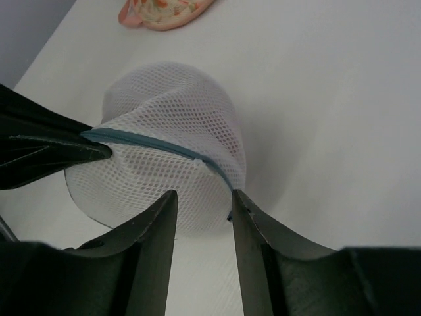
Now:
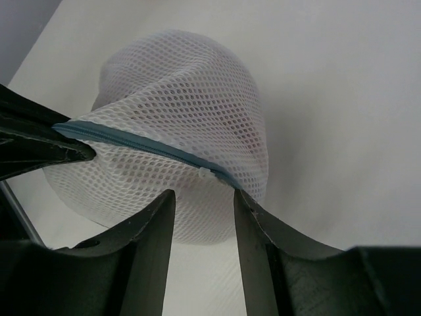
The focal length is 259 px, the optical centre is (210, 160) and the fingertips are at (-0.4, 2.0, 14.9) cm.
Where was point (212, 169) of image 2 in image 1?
[204, 160]
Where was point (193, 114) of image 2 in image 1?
[185, 123]
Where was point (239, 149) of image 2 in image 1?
[221, 148]
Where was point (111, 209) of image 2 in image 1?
[121, 201]
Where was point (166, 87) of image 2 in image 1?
[164, 102]
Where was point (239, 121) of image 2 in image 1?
[220, 128]
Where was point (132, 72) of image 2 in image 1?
[133, 92]
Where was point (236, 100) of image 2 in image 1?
[217, 112]
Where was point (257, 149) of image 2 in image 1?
[235, 149]
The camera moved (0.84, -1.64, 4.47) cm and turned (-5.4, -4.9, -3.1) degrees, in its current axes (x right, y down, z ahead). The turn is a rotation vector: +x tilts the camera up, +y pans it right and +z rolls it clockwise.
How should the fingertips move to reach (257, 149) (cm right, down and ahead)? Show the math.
Match in image 1: (235, 149)
Lens distortion: too large to triangulate
Depth ≈ 19.1 cm
Right of the camera = (x − centre x) × depth ÷ focal length = (257 − 210) × 19.1 ÷ 259 = 3.5 cm
Down from the camera = (y − centre y) × depth ÷ focal length = (149 − 160) × 19.1 ÷ 259 = -0.8 cm
Offset = (right, down, depth) − fingertips = (3.5, -0.8, 19.1) − (-0.4, 2.0, 14.9) = (3.9, -2.8, 4.2) cm
Between the fingers? no
